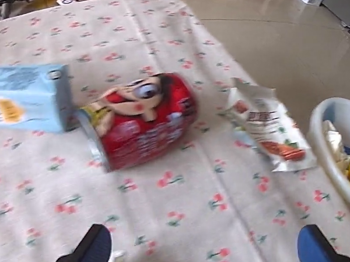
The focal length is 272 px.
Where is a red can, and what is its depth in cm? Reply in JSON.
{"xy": [144, 125], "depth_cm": 18.1}
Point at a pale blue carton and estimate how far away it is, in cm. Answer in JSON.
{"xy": [11, 97], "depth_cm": 16.3}
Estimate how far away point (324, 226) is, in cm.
22.5
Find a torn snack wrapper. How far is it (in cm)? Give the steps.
Location: (269, 126)
Endpoints: (231, 82), (308, 168)
Size in the image = √((308 - 231)² + (168 - 82)²) = 115 px
Physical size ≈ 10.8 cm
Distance from the camera = focal length × physical size / size in the image = 272 × 10.8 / 115 = 25.5 cm
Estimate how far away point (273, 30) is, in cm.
104.6
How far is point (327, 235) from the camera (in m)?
0.221
